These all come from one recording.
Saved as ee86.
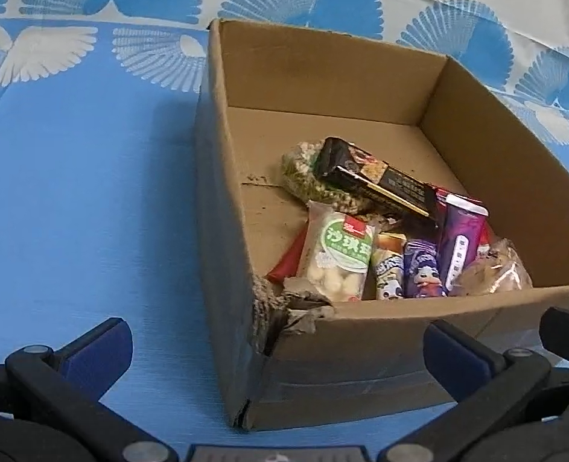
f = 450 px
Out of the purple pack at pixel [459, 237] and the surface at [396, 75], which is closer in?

the purple pack at pixel [459, 237]

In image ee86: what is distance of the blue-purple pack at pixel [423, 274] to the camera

around 29 centimeters

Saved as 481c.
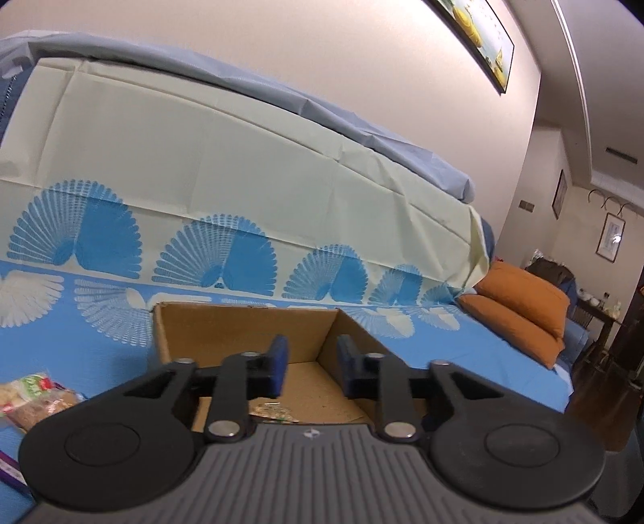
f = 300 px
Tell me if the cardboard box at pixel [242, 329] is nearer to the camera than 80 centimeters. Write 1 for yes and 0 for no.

1

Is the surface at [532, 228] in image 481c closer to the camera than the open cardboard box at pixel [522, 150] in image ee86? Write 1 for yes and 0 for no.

0

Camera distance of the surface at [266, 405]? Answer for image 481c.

around 35 centimeters

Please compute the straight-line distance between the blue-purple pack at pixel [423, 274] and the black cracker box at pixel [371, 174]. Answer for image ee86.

around 10 centimeters

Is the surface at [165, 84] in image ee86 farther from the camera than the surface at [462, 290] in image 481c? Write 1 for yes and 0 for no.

0

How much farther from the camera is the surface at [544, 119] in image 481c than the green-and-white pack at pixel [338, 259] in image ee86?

183 centimeters

